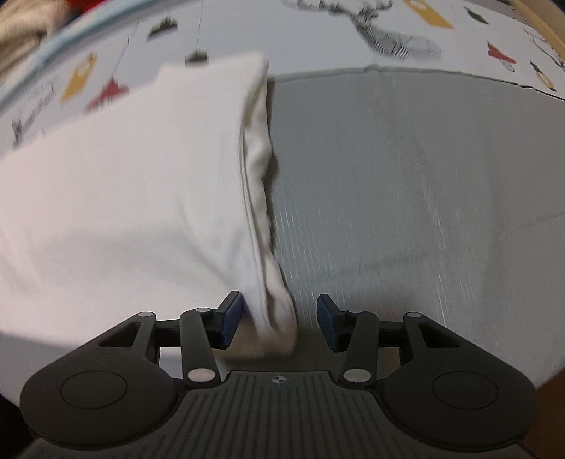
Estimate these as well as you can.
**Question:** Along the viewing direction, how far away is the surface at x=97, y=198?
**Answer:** 21.3cm

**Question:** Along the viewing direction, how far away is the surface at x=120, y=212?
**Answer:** 20.5cm

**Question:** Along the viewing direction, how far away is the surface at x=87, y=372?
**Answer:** 4.7cm

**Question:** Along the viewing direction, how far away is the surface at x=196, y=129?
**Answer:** 21.0cm

